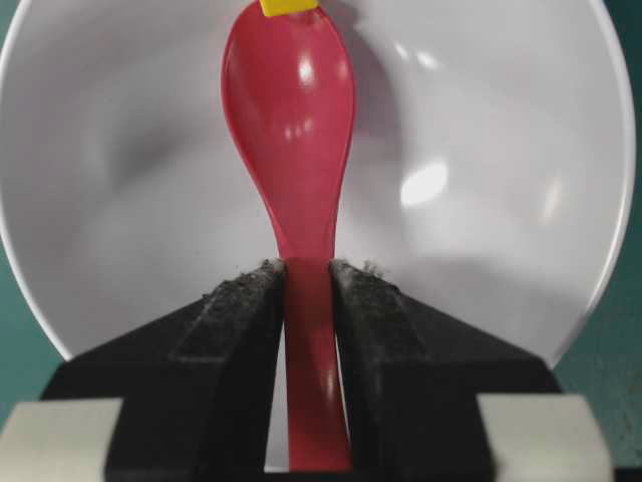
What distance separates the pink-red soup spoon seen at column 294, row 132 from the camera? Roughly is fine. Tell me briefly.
17 centimetres, roughly.
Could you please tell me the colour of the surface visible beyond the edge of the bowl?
Dark green or teal
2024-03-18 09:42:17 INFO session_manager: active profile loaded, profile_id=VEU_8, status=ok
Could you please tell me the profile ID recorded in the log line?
VEU_8
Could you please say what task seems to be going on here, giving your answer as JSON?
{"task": "gripping a spoon over a bowl, perhaps to pick it up or put it down"}
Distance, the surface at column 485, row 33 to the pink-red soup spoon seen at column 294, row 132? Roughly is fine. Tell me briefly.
About 6 centimetres apart.
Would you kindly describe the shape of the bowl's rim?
Round and curved
